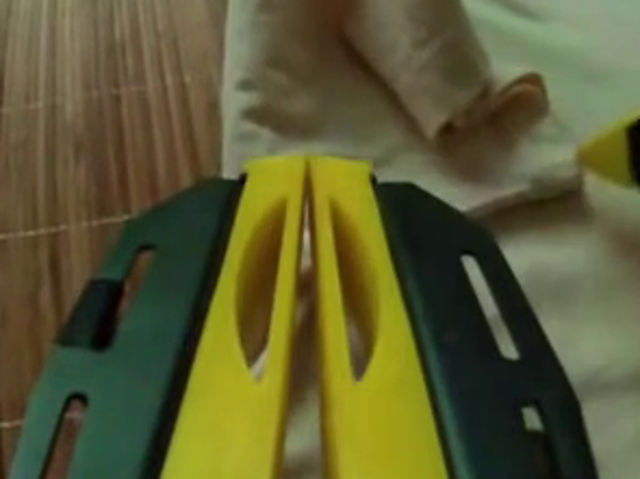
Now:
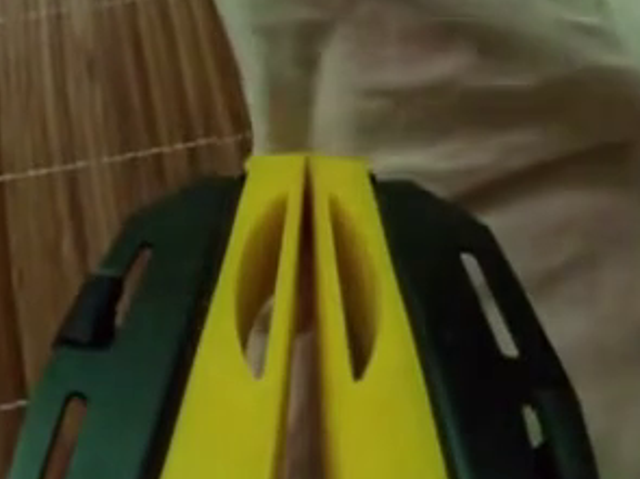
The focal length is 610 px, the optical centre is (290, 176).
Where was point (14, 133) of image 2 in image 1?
[9, 202]
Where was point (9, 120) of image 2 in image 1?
[7, 191]
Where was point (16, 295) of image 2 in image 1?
[0, 336]
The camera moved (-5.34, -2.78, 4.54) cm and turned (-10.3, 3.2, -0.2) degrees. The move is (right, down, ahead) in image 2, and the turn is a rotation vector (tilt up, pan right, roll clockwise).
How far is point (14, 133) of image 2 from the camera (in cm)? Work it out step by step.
Match in image 1: (9, 202)
Lens distortion: too large to triangulate
Depth ~ 33.7 cm
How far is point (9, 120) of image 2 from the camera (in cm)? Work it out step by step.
Match in image 1: (7, 191)
Lens distortion: too large to triangulate
Depth ~ 34.0 cm
